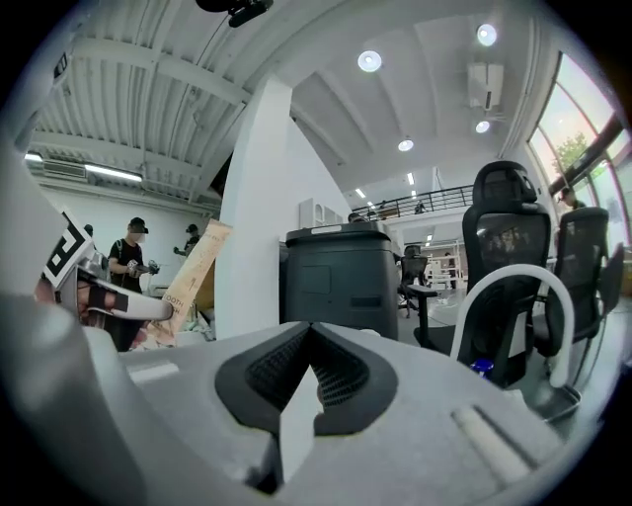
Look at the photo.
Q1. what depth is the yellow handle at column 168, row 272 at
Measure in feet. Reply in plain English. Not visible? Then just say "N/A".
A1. N/A

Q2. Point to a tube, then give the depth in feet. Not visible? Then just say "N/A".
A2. column 195, row 280, 0.6 feet

